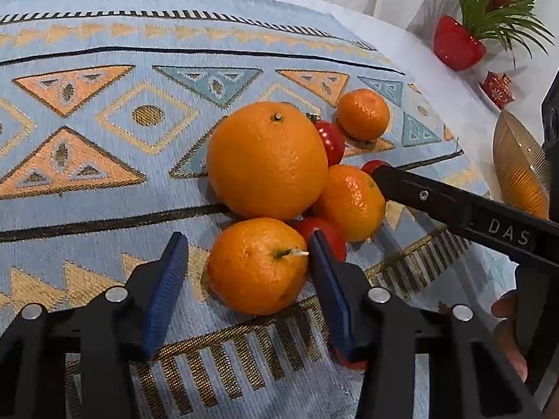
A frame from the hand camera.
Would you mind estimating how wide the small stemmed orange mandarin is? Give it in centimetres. 3.9 cm
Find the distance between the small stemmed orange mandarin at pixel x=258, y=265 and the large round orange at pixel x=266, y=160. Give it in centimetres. 4.2 cm
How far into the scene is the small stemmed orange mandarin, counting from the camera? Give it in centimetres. 10.2 cm
